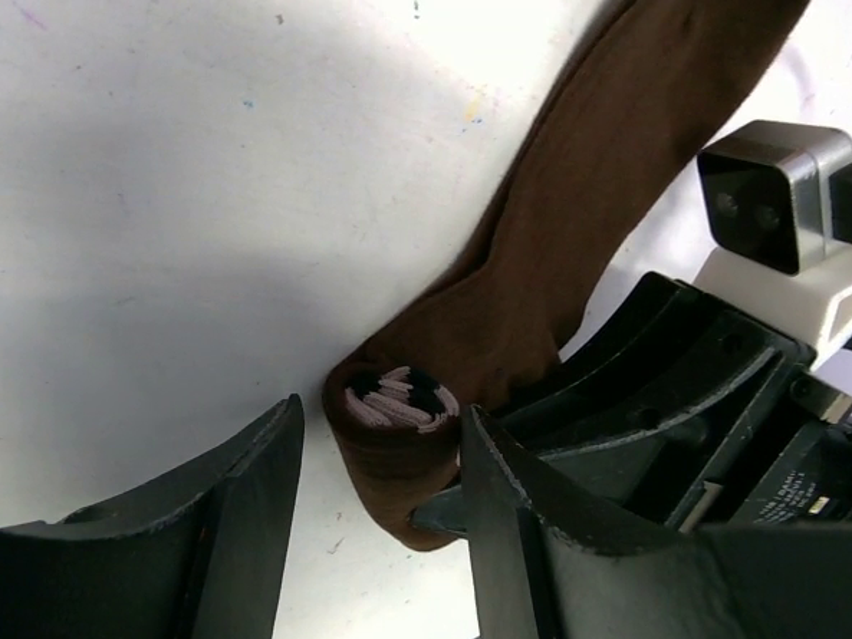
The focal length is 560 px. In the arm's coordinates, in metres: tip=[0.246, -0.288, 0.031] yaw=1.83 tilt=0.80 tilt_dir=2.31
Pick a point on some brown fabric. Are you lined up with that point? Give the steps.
Brown fabric: pixel (658, 82)
Where the gripper would land if lowered vertically: (370, 407)
Error right in the picture ≈ 0.129 m
Error up in the picture ≈ 0.072 m
Picture right, in the arm's axes = (cos(yaw), sin(yaw)) = (cos(1.83), sin(1.83)) = (-0.256, 0.967)
Picture up, in the arm's axes = (-sin(yaw), cos(yaw)) = (-0.967, -0.256)
Move = error right × picture right + error up × picture up = 0.129 × (-0.256, 0.967) + 0.072 × (-0.967, -0.256) = (-0.103, 0.106) m
New position = tip + move = (0.246, -0.288) + (-0.103, 0.106) = (0.143, -0.182) m
Distance to move = √((-0.103)² + 0.106²) = 0.148 m
Lined up (within 0.02 m)? 0.148 ≥ 0.02, so no
